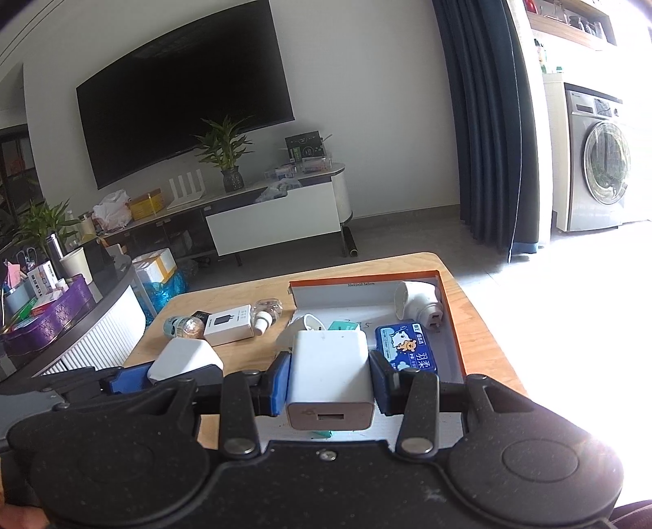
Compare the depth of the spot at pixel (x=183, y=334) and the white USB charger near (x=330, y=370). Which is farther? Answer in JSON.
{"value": "spot at pixel (x=183, y=334)"}
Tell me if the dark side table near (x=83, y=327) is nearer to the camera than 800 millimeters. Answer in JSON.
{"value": true}
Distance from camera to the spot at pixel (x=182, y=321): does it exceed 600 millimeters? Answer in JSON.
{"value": false}
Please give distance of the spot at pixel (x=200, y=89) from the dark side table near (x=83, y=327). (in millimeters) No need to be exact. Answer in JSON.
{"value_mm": 1395}
